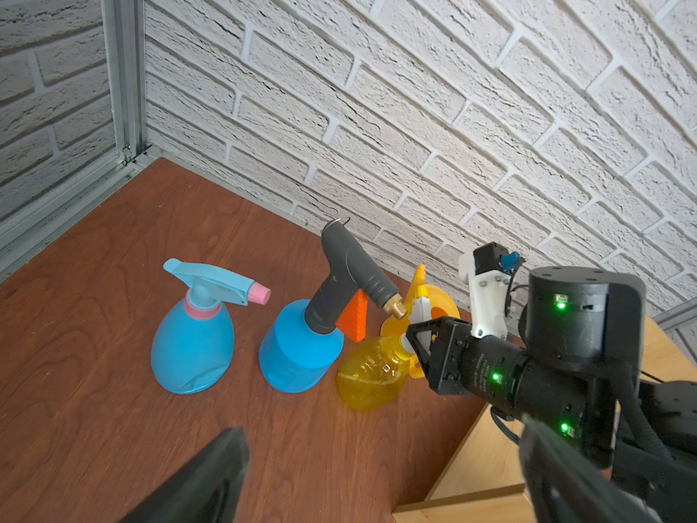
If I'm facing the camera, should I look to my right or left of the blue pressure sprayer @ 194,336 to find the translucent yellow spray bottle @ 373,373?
left

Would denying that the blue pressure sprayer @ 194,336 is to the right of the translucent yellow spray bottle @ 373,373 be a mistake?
no

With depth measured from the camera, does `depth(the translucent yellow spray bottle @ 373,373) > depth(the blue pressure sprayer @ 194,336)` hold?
yes

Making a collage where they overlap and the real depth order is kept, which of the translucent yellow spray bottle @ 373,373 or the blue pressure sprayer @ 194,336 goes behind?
the translucent yellow spray bottle

